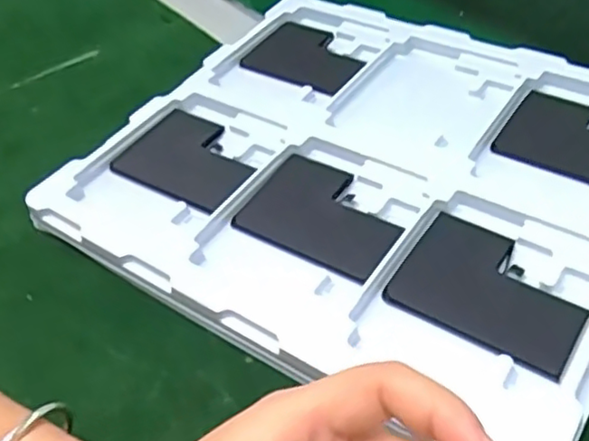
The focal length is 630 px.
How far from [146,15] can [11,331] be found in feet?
1.117

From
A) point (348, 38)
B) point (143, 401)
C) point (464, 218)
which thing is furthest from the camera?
point (348, 38)

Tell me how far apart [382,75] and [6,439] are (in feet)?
1.079

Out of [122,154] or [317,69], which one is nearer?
[122,154]

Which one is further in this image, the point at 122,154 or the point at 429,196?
the point at 122,154

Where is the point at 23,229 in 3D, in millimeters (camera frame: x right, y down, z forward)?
(-164, 6, 391)

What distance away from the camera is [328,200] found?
36.4 centimetres

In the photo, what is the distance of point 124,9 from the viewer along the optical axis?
590 millimetres

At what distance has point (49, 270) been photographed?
1.201ft

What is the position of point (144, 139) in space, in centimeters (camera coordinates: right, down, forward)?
(-10.0, -5.4, 42.9)

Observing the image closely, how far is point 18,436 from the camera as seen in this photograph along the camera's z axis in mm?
230

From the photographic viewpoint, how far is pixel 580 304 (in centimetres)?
30.0

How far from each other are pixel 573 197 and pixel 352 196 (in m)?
0.122

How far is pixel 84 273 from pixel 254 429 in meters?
0.206

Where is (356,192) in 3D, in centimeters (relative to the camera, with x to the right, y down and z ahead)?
(3.7, -1.6, 36.9)

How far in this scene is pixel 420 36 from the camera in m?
0.464

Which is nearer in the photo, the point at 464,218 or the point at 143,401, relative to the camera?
the point at 143,401

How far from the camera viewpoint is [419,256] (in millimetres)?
332

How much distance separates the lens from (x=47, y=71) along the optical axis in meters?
0.528

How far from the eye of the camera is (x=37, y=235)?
38.6 cm

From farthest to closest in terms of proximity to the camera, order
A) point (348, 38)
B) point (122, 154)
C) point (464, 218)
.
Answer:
1. point (348, 38)
2. point (122, 154)
3. point (464, 218)

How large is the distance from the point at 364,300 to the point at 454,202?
0.081 meters

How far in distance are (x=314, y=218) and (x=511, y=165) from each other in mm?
121
